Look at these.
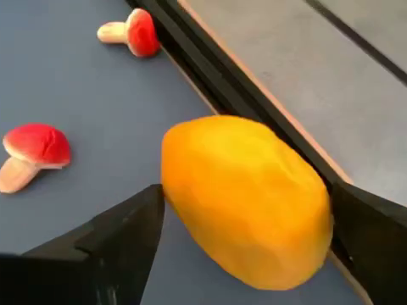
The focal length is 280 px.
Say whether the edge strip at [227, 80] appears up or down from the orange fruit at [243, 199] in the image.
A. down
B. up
B
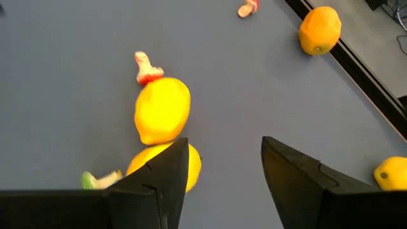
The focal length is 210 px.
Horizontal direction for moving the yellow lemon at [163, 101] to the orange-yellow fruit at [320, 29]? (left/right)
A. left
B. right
B
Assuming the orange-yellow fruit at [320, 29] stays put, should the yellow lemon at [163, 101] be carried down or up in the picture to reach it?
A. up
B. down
A
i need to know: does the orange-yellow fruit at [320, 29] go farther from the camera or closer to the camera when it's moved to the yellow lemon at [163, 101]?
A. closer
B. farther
A
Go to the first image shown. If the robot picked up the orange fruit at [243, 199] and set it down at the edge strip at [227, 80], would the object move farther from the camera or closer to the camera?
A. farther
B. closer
A
